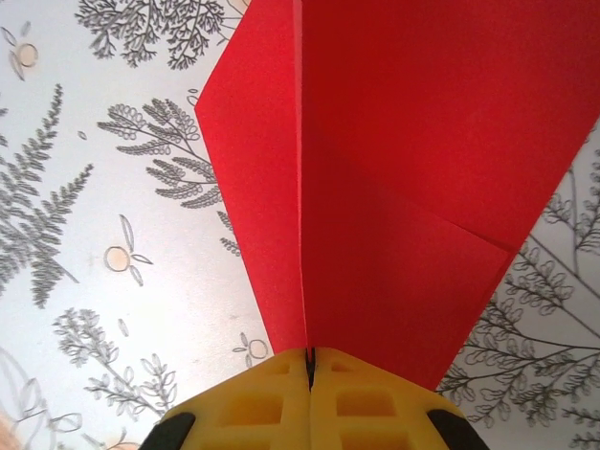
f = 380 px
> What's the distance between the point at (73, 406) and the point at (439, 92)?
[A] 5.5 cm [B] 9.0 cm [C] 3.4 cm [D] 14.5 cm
[D]
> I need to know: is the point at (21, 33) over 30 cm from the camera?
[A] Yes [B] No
[B]
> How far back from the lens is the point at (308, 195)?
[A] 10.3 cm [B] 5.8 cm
[A]
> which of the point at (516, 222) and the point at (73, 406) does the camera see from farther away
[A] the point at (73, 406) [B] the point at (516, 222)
[A]
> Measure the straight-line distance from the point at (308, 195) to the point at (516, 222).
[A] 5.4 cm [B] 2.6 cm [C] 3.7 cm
[A]
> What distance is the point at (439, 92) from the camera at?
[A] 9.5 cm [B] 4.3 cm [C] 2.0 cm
[A]
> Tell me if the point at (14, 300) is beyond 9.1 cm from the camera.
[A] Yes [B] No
[A]
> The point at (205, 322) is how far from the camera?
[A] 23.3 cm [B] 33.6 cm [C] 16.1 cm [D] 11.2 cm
[D]
